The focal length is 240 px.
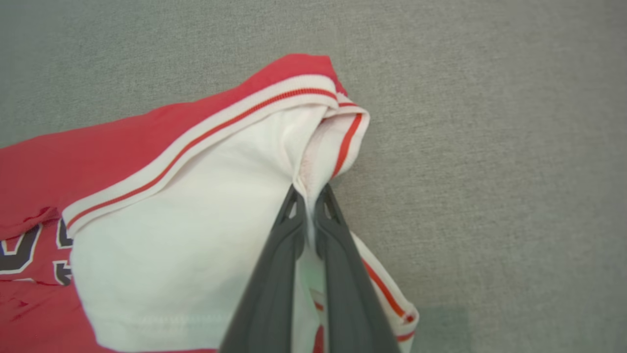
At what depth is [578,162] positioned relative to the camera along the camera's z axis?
0.135 metres

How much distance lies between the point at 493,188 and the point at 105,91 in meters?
0.274

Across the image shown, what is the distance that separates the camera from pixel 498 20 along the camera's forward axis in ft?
0.526

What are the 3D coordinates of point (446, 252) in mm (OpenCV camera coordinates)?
(75, 44, 132)

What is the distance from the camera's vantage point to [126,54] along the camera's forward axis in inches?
7.21

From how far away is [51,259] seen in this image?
0.142 meters

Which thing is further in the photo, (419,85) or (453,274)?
(419,85)

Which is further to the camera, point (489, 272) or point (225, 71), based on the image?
point (225, 71)

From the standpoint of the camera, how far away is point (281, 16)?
177mm

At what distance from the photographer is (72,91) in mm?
180

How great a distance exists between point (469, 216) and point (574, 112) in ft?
0.324

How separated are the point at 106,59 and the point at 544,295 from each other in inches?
13.33

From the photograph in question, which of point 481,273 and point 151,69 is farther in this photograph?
point 151,69

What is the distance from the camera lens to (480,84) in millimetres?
150

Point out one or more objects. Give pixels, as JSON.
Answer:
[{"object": "garment", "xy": [196, 206]}]

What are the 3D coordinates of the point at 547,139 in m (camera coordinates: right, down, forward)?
(0.143, -0.021, 0.140)

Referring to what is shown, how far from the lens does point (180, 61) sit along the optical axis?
175 mm

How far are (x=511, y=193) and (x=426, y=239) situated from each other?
57 millimetres
